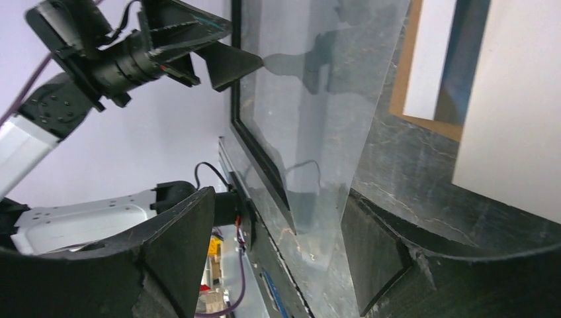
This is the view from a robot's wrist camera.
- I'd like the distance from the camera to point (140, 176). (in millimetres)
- Around 774 mm.
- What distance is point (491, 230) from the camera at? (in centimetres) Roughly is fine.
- 10 cm or so.
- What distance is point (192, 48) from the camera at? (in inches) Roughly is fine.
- Depth: 11 in.
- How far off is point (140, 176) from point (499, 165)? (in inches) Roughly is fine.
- I get 32 in.
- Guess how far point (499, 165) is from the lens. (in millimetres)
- Estimated at 98 mm.
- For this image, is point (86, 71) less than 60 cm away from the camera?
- Yes
